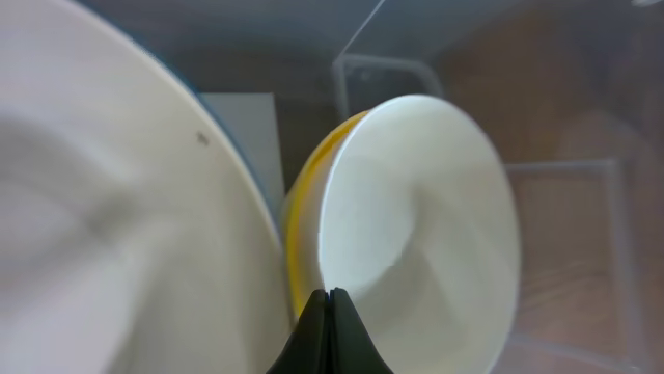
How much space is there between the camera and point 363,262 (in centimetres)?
16.4

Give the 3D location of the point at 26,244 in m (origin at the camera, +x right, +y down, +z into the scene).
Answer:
(-0.102, 0.019, 0.110)

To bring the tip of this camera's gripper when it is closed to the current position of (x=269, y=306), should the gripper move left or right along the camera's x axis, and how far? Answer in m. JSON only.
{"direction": "left", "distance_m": 0.020}

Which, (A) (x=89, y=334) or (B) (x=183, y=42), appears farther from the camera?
(B) (x=183, y=42)

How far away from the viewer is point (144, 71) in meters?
0.10

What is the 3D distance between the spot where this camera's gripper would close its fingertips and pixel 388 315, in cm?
7.8

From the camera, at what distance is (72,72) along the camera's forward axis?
0.10 metres

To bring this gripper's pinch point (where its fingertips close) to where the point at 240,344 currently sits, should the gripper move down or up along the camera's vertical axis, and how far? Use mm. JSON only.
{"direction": "down", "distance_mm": 20}

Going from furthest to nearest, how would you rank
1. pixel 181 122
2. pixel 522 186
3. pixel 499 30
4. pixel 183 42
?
pixel 522 186, pixel 499 30, pixel 183 42, pixel 181 122

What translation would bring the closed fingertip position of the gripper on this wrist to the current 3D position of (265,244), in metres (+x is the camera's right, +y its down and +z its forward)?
(-0.021, -0.016, 0.012)

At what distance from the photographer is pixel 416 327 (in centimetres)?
16.2

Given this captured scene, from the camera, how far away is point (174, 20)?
6.36 inches

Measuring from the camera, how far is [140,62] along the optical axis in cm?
9.4

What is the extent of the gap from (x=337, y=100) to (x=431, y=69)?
8.1 cm

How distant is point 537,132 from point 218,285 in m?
0.28

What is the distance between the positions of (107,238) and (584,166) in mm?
365

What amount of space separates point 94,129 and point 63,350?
0.08 metres

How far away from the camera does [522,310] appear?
0.837ft

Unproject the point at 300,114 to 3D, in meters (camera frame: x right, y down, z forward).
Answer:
(-0.018, -0.040, 0.186)

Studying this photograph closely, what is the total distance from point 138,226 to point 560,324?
316 millimetres

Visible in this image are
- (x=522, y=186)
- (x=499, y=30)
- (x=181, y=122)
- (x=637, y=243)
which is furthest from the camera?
(x=637, y=243)

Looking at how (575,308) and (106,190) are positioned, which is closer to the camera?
(106,190)

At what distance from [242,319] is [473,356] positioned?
0.348ft

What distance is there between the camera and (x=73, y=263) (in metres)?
0.12

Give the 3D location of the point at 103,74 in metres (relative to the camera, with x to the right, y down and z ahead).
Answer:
(-0.067, -0.033, 0.096)

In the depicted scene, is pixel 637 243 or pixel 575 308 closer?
pixel 575 308

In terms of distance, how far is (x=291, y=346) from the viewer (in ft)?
0.21
